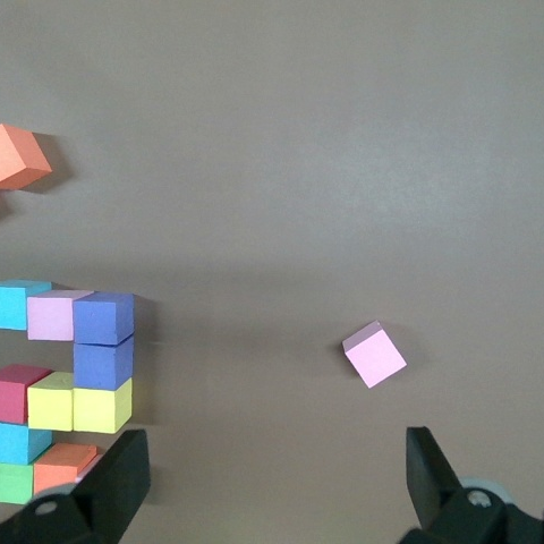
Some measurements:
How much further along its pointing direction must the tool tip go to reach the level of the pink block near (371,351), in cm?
40.6cm
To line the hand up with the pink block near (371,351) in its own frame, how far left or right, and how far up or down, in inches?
right: 3.9in and down: 3.6in
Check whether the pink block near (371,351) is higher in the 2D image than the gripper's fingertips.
yes
